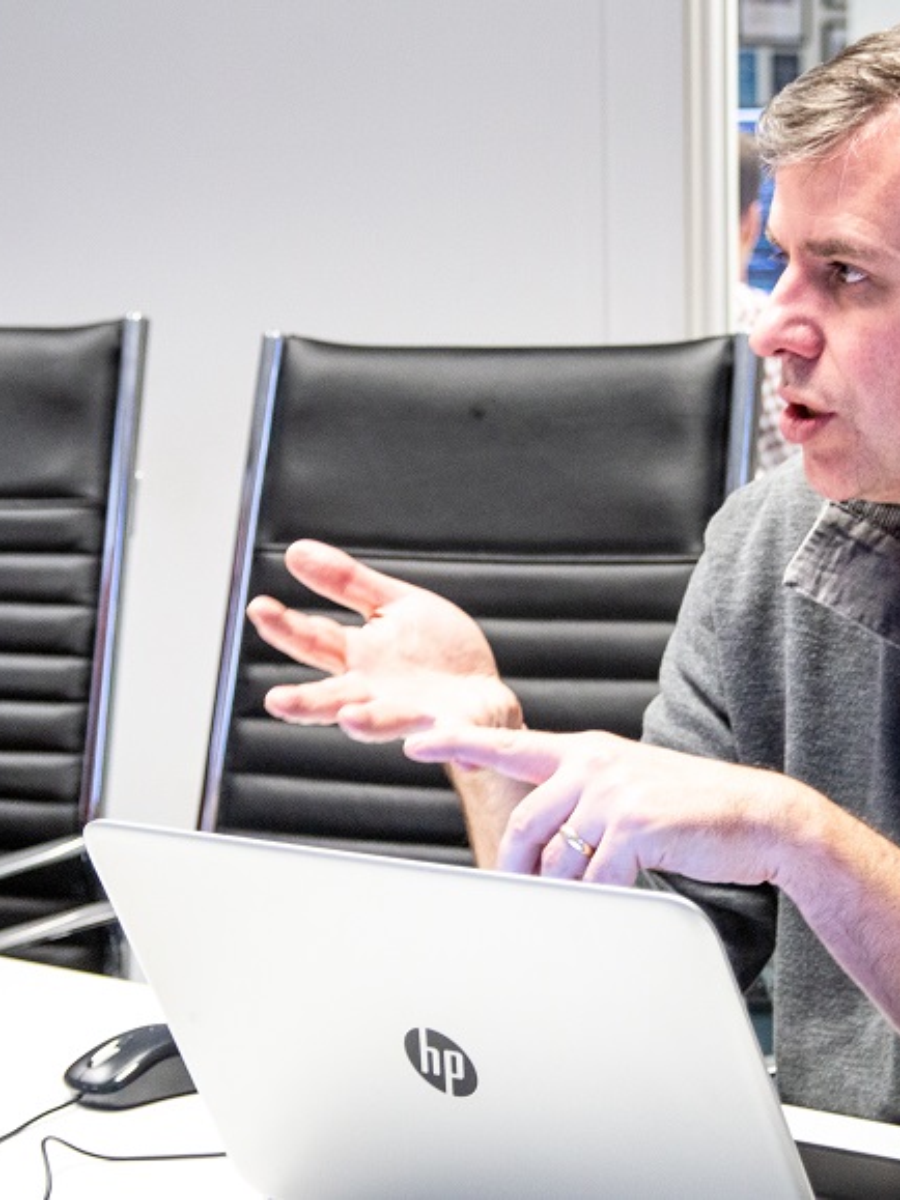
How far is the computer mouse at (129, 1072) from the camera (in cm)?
129.7
